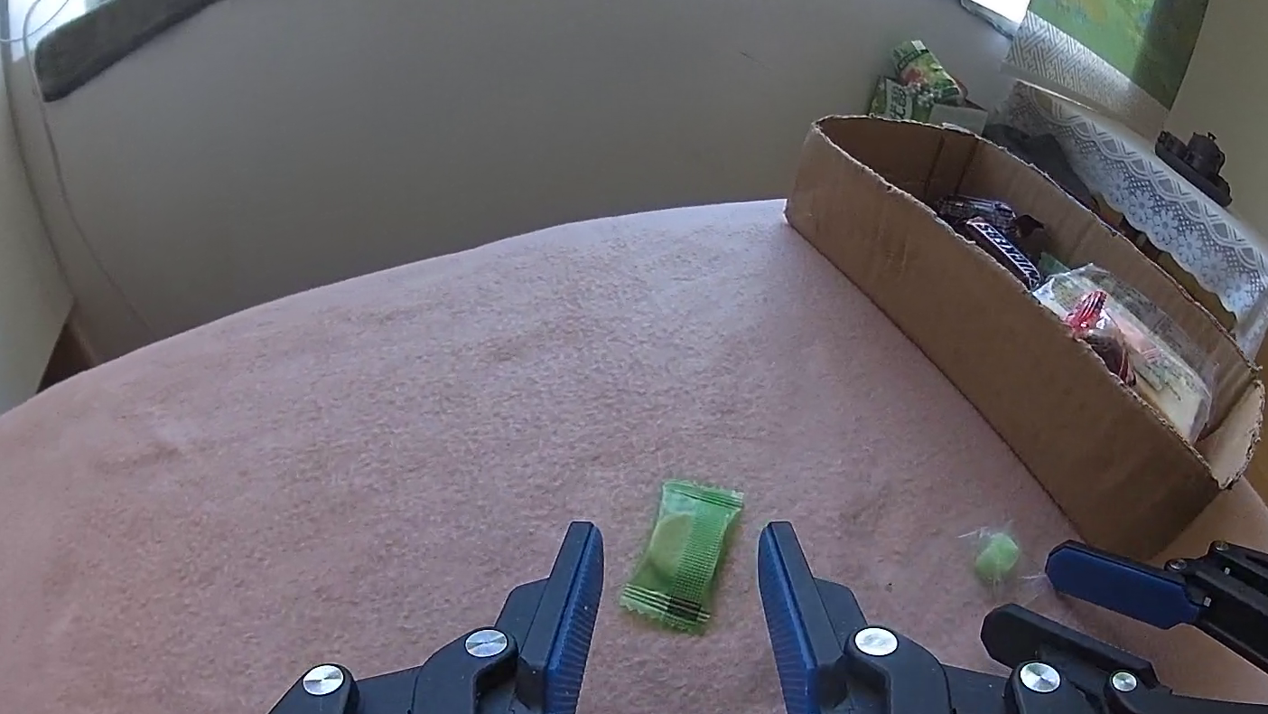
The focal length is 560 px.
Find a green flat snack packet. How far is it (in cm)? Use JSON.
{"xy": [682, 558], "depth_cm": 15.2}
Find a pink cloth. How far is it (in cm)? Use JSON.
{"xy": [330, 427], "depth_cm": 16.7}
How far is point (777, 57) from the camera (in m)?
0.662
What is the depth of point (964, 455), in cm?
19.8
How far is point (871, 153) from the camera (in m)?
0.297
